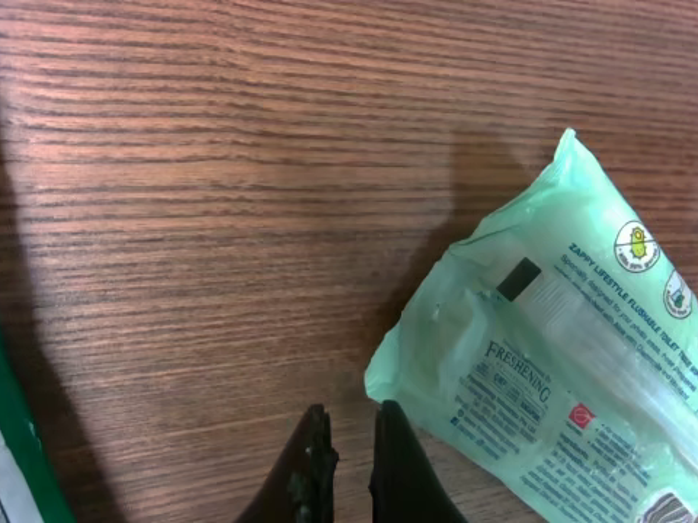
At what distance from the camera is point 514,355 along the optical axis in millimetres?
113

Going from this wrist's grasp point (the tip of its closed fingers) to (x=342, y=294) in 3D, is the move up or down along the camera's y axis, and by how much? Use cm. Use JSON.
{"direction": "up", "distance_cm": 2.6}

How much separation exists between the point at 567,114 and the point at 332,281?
0.272 ft

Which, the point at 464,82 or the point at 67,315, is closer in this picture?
the point at 67,315

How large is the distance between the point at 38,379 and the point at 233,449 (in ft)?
0.147

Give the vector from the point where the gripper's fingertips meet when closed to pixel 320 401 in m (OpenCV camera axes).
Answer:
(-0.008, 0.001, 0.024)

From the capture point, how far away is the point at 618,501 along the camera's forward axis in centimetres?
12.3

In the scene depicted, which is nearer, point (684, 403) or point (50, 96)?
point (50, 96)

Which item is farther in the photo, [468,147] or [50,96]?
[468,147]

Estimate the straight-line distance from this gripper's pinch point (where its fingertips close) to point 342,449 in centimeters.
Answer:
3.1

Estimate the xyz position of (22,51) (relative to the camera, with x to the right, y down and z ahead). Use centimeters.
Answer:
(-6.3, -4.0, 9.1)

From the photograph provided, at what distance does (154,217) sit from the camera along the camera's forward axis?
102mm

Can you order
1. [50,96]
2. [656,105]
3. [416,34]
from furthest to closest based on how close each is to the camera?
[656,105], [416,34], [50,96]

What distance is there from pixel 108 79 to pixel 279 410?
0.271ft

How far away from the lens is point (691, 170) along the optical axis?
15.0 cm

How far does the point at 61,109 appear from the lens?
94 millimetres

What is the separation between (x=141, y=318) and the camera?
10.3 cm

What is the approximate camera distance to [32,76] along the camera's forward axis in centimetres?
9.2

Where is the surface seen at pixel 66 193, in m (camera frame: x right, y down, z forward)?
(-0.057, -0.014, 0.096)

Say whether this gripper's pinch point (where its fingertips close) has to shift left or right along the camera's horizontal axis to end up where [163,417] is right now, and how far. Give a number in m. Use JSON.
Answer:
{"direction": "left", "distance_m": 0.043}

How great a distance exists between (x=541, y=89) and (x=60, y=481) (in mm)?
152

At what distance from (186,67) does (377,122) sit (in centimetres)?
4.5

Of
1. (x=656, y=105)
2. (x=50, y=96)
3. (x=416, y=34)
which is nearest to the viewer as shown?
(x=50, y=96)

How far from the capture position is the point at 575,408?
116 millimetres

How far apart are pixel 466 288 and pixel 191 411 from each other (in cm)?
7.1

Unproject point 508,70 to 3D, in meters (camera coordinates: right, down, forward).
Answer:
(0.043, -0.051, 0.125)

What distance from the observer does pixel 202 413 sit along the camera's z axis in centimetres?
11.0
